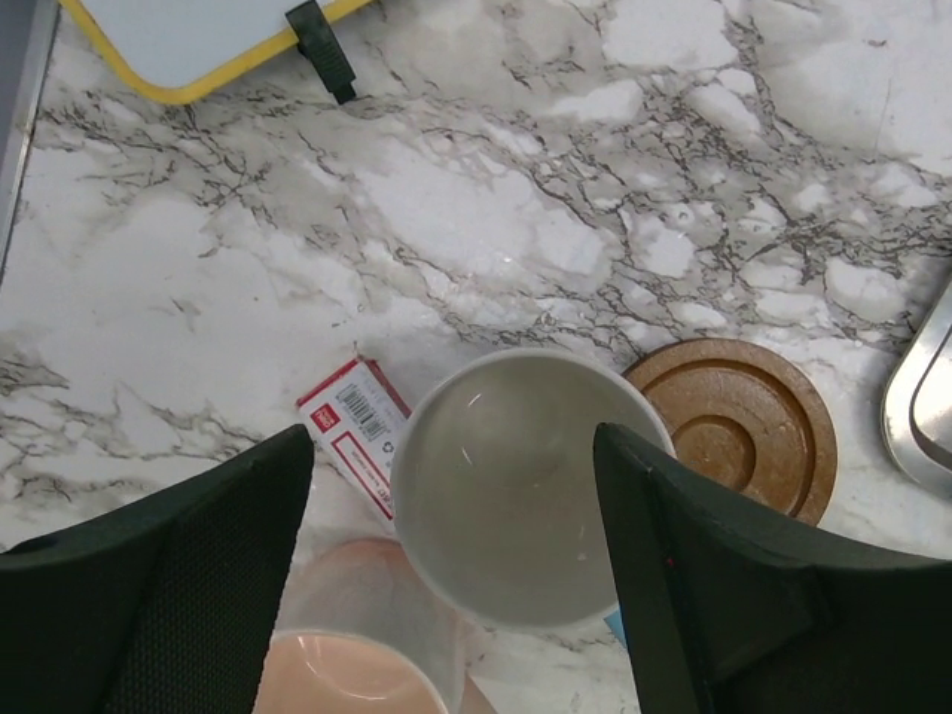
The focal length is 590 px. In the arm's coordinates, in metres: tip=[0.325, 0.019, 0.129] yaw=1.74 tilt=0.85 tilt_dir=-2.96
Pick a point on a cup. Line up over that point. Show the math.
Cup: pixel (484, 557)
Spot straight below the gripper: (467, 398)
Offset right in the image ≈ 0.008 m
Offset up in the image ≈ -0.045 m
Image right, in the arm's axes = (cos(yaw), sin(yaw)) = (cos(1.74), sin(1.74)) = (-0.168, 0.986)
Image up, in the arm's axes = (-sin(yaw), cos(yaw)) = (-0.986, -0.168)
Move = offset right × image right + offset up × image up = 0.008 × (-0.168, 0.986) + (-0.045) × (-0.986, -0.168) = (0.043, 0.015) m
Goal = tip + move = (0.325, 0.019) + (0.043, 0.015) = (0.368, 0.034) m
Distance to move = √(0.043² + 0.015²) = 0.046 m
Lined up before moving (within 0.02 m)? 0.046 ≥ 0.02, so no
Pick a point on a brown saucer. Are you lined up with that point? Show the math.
Brown saucer: pixel (748, 423)
Spot straight below the gripper: (467, 398)
Offset right in the image ≈ 0.125 m
Offset up in the image ≈ -0.011 m
Image right, in the arm's axes = (cos(yaw), sin(yaw)) = (cos(1.74), sin(1.74)) = (-0.168, 0.986)
Image up, in the arm's axes = (-sin(yaw), cos(yaw)) = (-0.986, -0.168)
Move = offset right × image right + offset up × image up = 0.125 × (-0.168, 0.986) + (-0.011) × (-0.986, -0.168) = (-0.010, 0.125) m
Goal = tip + move = (0.325, 0.019) + (-0.010, 0.125) = (0.315, 0.144) m
Distance to move = √((-0.010)² + 0.125²) = 0.125 m
Lined up (within 0.02 m)? 0.125 ≥ 0.02, so no
